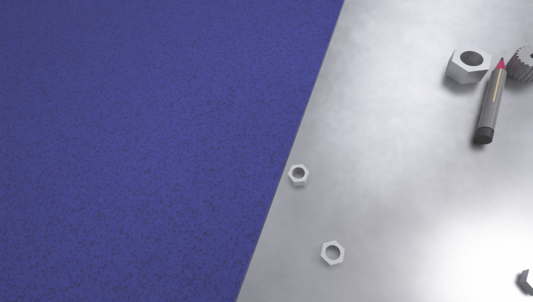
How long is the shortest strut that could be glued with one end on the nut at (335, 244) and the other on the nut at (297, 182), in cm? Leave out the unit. 5
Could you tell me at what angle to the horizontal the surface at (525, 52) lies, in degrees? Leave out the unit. 0
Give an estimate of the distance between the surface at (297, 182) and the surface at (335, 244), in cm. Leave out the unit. 6
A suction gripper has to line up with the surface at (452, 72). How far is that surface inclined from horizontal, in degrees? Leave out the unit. 90
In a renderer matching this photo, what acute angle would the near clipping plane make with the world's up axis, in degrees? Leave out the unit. 59
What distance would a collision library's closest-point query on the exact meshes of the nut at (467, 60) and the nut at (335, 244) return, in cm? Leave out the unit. 20
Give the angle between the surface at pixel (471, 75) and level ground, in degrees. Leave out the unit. 90
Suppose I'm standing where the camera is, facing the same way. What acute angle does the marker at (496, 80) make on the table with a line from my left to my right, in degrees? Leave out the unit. 62
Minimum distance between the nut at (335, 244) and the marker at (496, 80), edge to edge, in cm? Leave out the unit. 15
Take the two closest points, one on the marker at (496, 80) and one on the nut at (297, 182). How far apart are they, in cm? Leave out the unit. 15
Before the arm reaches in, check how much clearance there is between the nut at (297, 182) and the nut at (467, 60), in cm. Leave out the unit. 18
